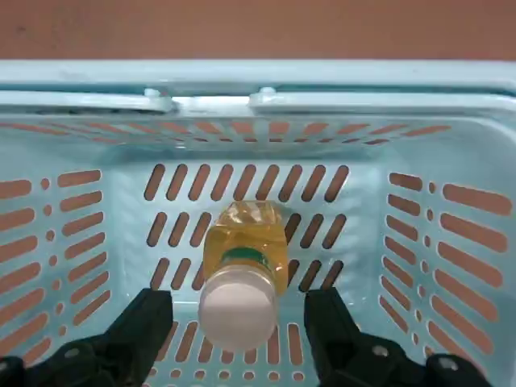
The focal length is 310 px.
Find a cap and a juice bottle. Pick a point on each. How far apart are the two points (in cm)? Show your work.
Cap: pixel (239, 302), depth ≈ 15.0 cm
Juice bottle: pixel (244, 261), depth ≈ 17.3 cm
Gap in the image plane ≈ 1.5 cm
Depth gap = 17.3 − 15.0 = 2.3 cm
Straight-line distance = √(gap in the image plane² + depth gap²) = √(1.5² + 2.3²) = 2.7 cm
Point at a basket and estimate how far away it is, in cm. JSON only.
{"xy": [384, 159], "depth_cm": 27.9}
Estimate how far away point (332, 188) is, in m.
0.298
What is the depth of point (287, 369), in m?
0.248
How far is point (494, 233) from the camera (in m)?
0.161
